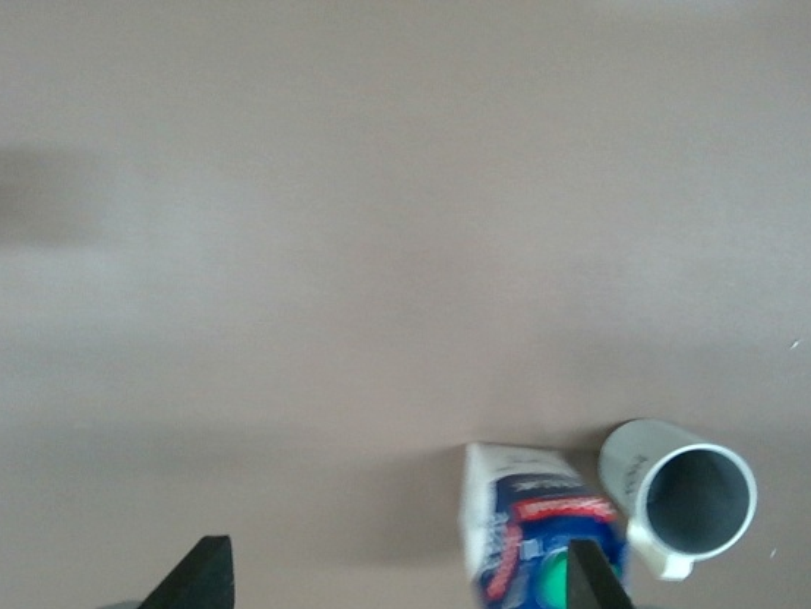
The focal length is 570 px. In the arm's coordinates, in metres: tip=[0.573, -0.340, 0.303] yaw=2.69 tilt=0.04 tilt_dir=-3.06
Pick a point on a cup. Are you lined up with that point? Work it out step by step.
Cup: at (682, 489)
Where the gripper would land: (411, 407)
Gap right in the image ≈ 0.222 m
Gap up in the image ≈ -0.071 m
Image right, in the arm's axes = (cos(yaw), sin(yaw)) = (cos(2.69), sin(2.69)) = (-0.900, 0.436)
Image up, in the arm's axes = (-sin(yaw), cos(yaw)) = (-0.436, -0.900)
Move = gap right × image right + gap up × image up = 0.222 × (-0.900, 0.436) + (-0.071) × (-0.436, -0.900) = (-0.169, 0.161) m
Goal = tip + move = (0.573, -0.340) + (-0.169, 0.161) = (0.404, -0.179) m
Distance to move = √((-0.169)² + 0.161²) = 0.233 m
Lined up (within 0.02 m)? 0.233 ≥ 0.02, so no
